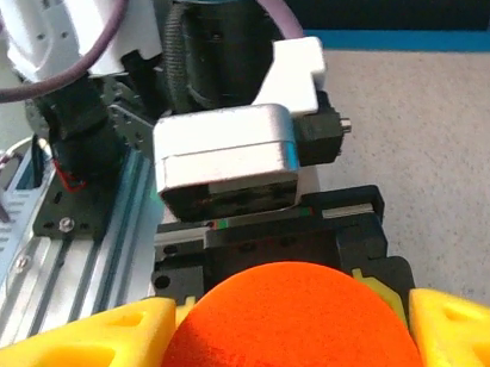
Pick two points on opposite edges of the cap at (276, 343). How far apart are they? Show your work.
Real size ~ 3.7 cm
Edges: (171, 343), (414, 343)
Apparent size = 414 - 171 = 243 px
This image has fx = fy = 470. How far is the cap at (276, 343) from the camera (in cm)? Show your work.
Depth = focal length * real size / apparent size = 470 * 3.7 / 243 = 7.2 cm
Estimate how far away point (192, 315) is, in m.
0.08
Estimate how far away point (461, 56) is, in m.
0.71
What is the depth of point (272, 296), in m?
0.08
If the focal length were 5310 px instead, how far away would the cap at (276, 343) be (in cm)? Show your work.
Depth = focal length * real size / apparent size = 5310 * 3.7 / 243 = 80.9 cm
